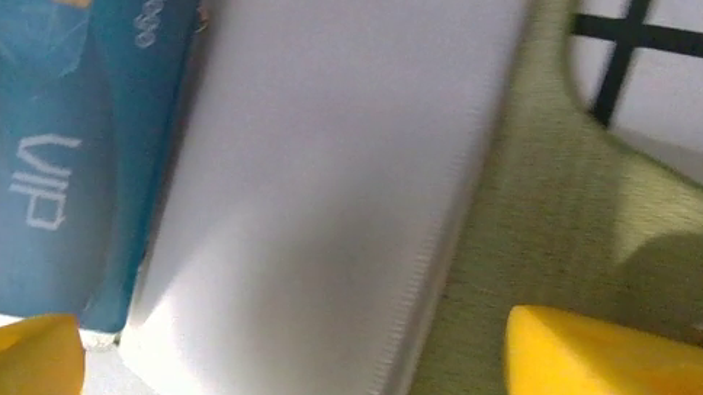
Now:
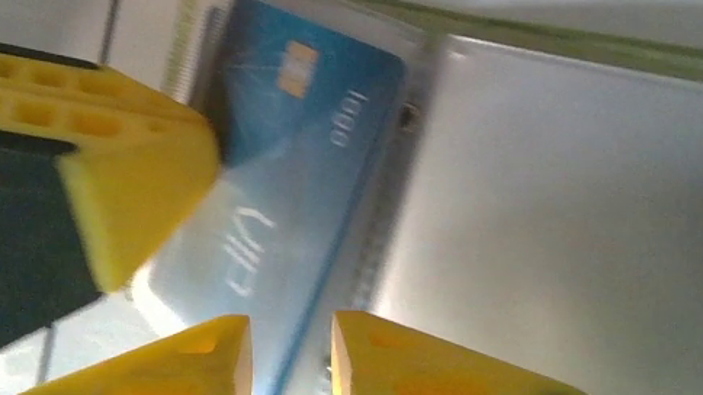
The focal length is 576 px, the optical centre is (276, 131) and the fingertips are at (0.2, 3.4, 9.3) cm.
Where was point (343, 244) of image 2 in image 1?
[167, 142]
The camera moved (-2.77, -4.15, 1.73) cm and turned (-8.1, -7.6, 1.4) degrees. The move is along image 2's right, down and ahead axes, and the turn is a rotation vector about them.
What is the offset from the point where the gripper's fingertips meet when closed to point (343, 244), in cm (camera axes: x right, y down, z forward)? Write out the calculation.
Match in image 1: (167, 142)
Lens distortion: small
Corrected for the turn = (167, 142) rotated by (8.1, 7.6, -1.4) degrees = (244, 62)
Disparity in y = 62 - 244 = -182 px
Pixels from centre = 62 - 131 = -69 px
Depth = (focal length × move down - pixels from centre × move ahead) / disparity = (576 × (-4.15) - (-69) × 1.73) / (-182) = (-2390.4 - (-119.37)) / (-182) = -2271.03 / (-182) = 12.5 cm
Right of the camera = (x - centre x) × depth / focal length = (343 - 276) × 12.5 / 576 = 1.5 cm
Down from the camera = (y - centre y) × depth / focal length = (244 - 131) × 12.5 / 576 = 2.5 cm
Offset = (right, down, depth) - fingertips = (1.5, 2.5, 12.5) - (0.2, 3.4, 9.3) = (1.3, -0.9, 3.2) cm
Between the fingers? no
